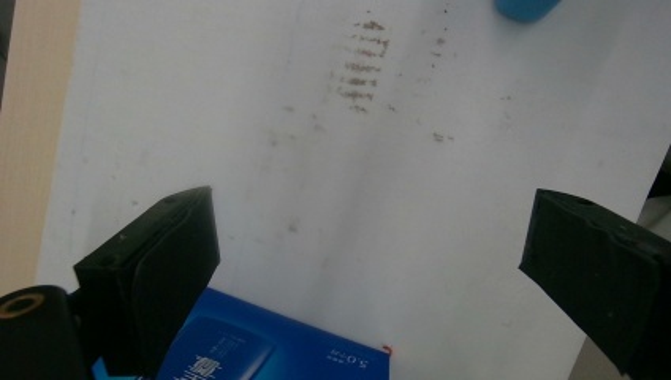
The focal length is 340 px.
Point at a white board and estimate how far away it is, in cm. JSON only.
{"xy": [374, 121], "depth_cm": 28.2}
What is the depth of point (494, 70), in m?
0.26
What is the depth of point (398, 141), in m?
0.28
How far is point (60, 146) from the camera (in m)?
0.33
